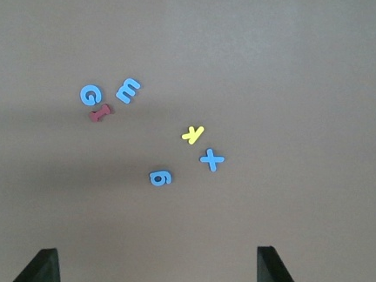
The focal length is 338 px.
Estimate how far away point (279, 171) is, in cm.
54.9
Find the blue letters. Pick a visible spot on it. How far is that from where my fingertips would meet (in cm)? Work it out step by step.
Where the fingertips would meet: pixel (158, 252), depth ≈ 16.4 cm
Blue letters: pixel (159, 177), depth ≈ 54.6 cm
Forward = object depth - fingertip depth = 54.6 - 16.4 = 38.2 cm
Right of the fingertips ≈ -2.4 cm
Down from the fingertips ≈ 1.8 cm
Straight-line distance = sqrt(forward^2 + right^2 + down^2) = sqrt(38.2^2 + (-2.4)^2 + 1.8^2) = 38.3 cm
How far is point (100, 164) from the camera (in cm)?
54.2
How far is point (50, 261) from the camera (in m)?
0.139
